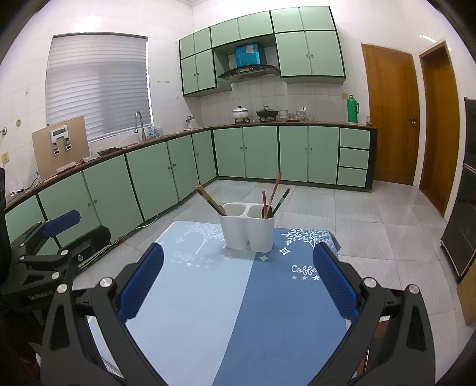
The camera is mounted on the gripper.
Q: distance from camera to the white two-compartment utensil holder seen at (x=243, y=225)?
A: I'd estimate 0.481 metres.
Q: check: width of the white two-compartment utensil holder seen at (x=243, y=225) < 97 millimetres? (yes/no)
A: No
